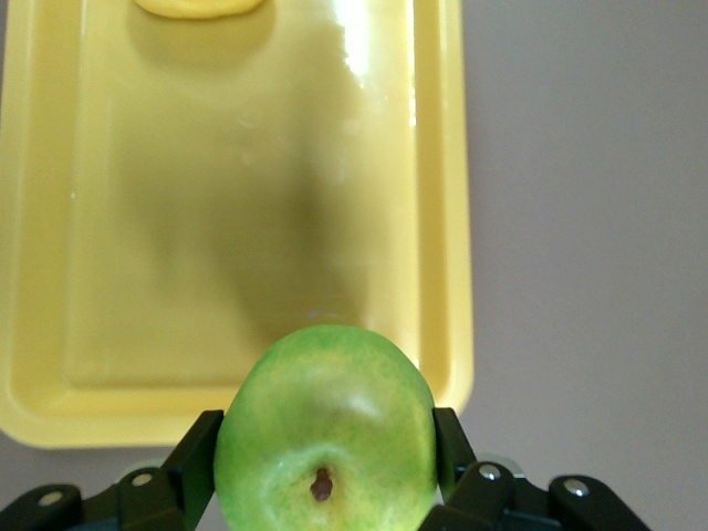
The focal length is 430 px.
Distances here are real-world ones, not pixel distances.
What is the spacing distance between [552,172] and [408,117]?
105 mm

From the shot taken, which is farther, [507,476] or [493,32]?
[493,32]

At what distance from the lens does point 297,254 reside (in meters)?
0.266

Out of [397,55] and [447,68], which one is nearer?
[447,68]

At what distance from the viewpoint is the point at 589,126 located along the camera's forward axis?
29.7 cm

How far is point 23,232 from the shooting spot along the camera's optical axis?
0.226 metres

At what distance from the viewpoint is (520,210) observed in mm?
286

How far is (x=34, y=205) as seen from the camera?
232 millimetres

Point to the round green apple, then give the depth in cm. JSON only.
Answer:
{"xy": [324, 435], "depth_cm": 12.6}

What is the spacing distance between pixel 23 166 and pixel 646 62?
405mm

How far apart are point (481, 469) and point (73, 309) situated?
0.799 feet

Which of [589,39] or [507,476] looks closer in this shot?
[507,476]

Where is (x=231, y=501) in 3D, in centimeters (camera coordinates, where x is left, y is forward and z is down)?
(3.8, 12.9, 7.1)

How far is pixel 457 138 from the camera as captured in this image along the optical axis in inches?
10.20

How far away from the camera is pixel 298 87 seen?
275 millimetres

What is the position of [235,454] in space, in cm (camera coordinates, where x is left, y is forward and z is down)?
(3.7, 13.0, 5.7)

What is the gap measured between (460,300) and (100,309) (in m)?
0.213

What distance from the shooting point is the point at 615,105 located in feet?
0.984
